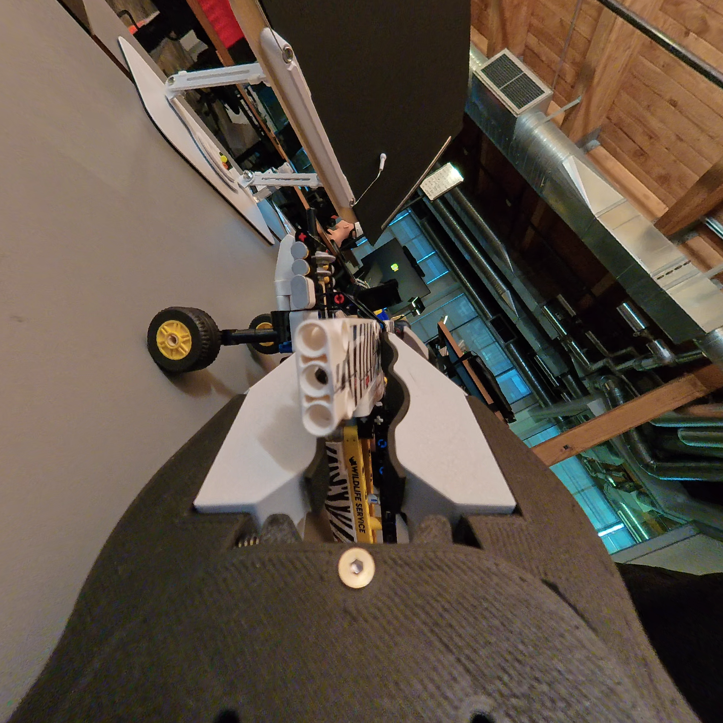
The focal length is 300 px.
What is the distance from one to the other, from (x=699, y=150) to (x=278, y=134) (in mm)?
4742

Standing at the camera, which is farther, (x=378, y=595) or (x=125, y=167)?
(x=125, y=167)

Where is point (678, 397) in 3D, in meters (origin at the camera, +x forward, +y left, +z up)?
(2.473, -2.580, -0.290)

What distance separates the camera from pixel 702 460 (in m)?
2.936

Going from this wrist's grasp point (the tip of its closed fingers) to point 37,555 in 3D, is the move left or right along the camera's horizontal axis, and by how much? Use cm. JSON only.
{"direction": "left", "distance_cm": 8.0}

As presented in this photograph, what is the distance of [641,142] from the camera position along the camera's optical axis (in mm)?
2686

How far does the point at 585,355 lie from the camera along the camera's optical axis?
4.178m

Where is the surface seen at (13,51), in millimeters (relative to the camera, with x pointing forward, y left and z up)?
(163, 188, 167)

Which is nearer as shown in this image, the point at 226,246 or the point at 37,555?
the point at 37,555

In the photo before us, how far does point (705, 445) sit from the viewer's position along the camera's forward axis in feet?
7.928

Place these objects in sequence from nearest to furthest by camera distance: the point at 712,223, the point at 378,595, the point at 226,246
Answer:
the point at 378,595, the point at 226,246, the point at 712,223

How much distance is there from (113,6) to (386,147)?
371.7 cm

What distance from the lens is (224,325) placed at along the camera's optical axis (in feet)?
0.712

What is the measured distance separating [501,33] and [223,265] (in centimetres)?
448.8

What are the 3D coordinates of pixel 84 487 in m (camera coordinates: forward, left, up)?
(0.091, 0.083, -0.038)

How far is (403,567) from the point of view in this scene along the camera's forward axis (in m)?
0.050

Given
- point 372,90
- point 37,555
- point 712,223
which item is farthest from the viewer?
point 712,223

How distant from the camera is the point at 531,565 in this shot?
0.054 m

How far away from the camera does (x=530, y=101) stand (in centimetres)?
259.7

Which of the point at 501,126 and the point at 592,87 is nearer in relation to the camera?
the point at 592,87

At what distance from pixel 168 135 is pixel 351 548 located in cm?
40.9

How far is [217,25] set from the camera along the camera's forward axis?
1.192 metres

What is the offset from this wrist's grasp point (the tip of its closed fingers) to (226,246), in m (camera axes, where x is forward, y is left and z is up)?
(0.150, 0.134, 0.101)

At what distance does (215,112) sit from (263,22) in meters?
5.163

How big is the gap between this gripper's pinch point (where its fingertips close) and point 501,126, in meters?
3.715

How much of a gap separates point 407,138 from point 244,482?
1.861 feet

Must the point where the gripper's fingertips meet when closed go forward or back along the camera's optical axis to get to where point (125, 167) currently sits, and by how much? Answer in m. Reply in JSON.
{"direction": "forward", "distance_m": 0.054}
